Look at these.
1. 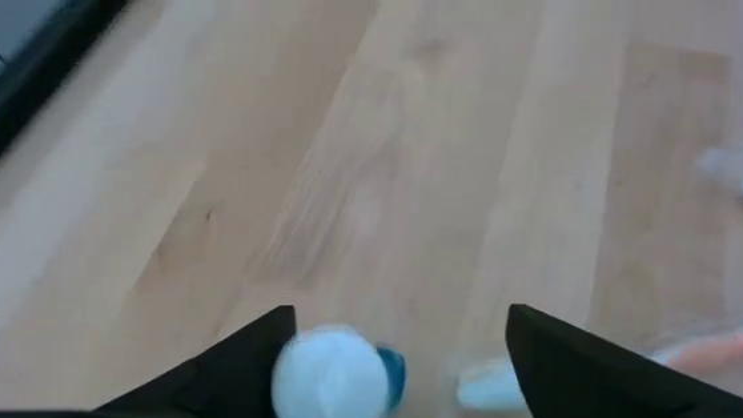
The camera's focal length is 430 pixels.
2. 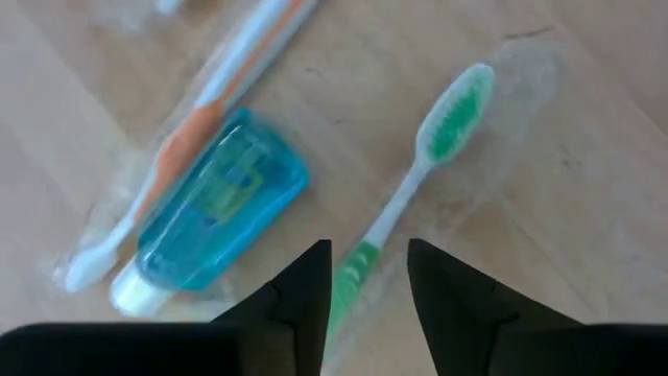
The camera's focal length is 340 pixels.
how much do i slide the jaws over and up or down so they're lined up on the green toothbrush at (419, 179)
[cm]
right: 1.9, then up: 1.9
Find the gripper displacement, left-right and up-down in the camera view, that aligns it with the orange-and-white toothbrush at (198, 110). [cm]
left: 6.4, then up: 4.0
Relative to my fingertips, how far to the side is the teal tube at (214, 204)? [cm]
left: 5.6
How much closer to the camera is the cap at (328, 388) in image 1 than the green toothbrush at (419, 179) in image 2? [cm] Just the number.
4.1
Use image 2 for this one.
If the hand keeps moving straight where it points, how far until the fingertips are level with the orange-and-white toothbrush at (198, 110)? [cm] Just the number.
3.8
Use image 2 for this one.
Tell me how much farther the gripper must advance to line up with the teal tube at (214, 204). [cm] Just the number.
2.0
